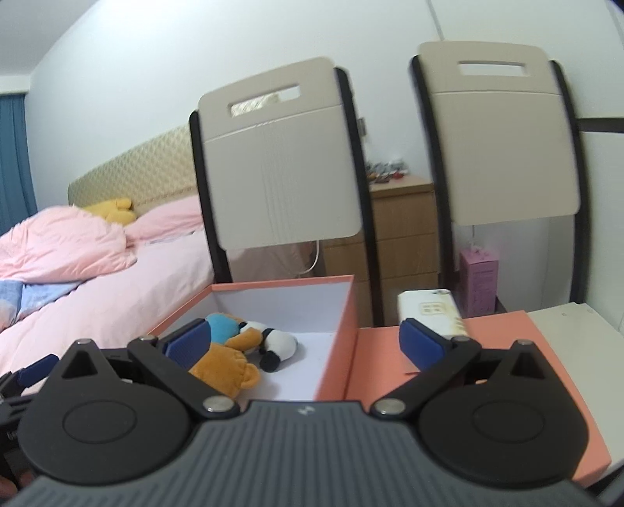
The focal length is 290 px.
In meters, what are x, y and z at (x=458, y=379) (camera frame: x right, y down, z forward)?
(0.042, 0.035, 0.066)

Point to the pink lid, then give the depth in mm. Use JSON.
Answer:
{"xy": [506, 330], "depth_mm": 350}

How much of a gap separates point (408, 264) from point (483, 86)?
679 mm

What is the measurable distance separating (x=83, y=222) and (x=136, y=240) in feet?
0.81

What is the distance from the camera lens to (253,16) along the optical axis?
1.13m

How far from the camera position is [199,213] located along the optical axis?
3.282 feet

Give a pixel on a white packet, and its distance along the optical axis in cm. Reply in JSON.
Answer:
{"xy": [429, 309], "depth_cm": 35.6}

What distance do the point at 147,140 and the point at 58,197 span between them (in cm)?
128.2

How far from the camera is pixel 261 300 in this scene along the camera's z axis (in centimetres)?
55.3

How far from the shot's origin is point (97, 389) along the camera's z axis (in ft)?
0.16

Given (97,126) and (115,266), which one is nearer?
(115,266)

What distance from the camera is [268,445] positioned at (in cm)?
4.2

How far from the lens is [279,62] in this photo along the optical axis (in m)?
1.19

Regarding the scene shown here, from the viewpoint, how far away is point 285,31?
1.13 m

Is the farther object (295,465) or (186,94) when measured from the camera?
(186,94)

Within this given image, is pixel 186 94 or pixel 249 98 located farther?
pixel 186 94

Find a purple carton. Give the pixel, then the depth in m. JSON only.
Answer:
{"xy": [477, 281], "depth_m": 1.017}

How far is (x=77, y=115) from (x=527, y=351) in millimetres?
2546

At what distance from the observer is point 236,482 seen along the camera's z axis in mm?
33

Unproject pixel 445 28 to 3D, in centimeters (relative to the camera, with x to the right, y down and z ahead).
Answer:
(64.7, -102.8, 91.8)
